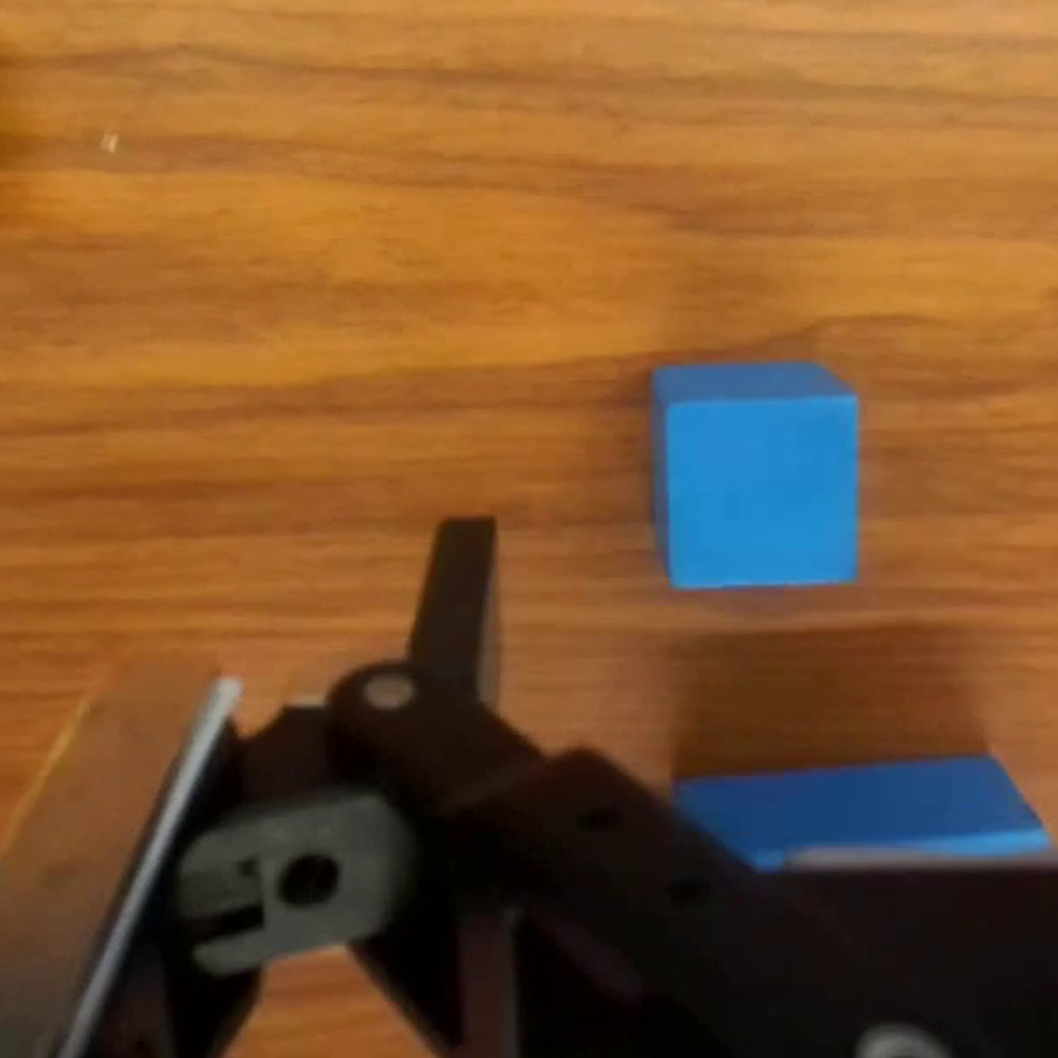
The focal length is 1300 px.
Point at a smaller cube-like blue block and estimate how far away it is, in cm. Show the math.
Position in the image: (749, 419)
Edge pixels: (656, 477), (857, 472)
Size in pixels = sqrt((857 - 656)**2 + (477 - 472)**2) = 201 px
Physical size ~ 3.1 cm
Depth = focal length * physical size / size in pixels = 1300 * 3.1 / 201 = 20.0 cm
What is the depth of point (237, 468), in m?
0.23
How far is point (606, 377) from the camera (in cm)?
22.5
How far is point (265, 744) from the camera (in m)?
0.12
